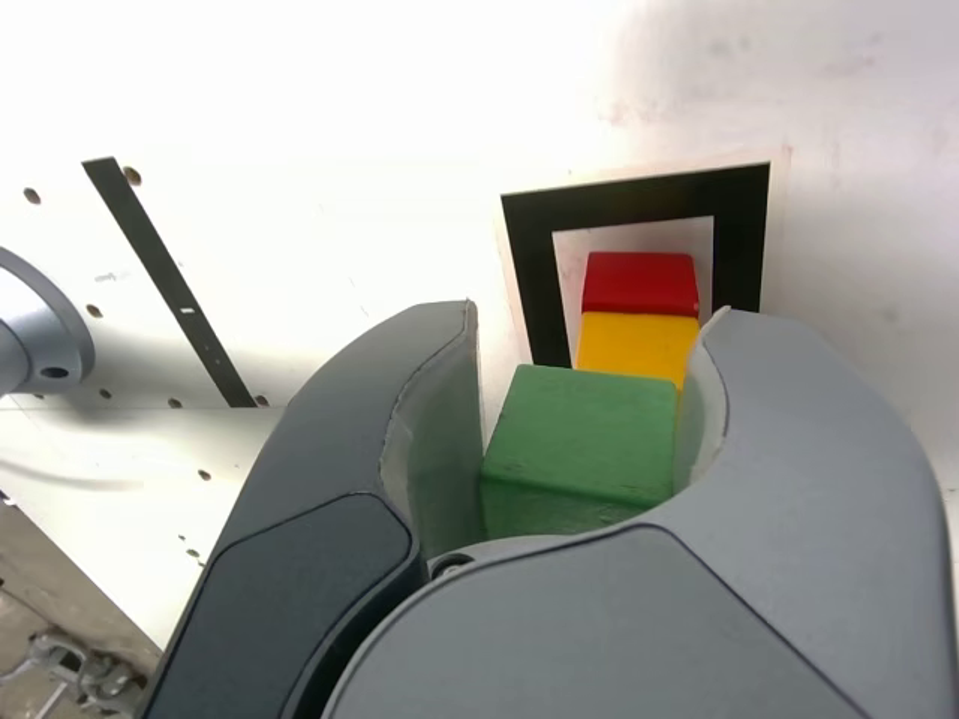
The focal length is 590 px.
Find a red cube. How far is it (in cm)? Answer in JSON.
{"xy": [631, 283], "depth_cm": 21.4}
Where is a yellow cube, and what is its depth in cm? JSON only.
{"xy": [640, 345], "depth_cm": 19.1}
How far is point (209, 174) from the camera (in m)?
0.254
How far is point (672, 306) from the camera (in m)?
0.201
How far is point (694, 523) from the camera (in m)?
0.062
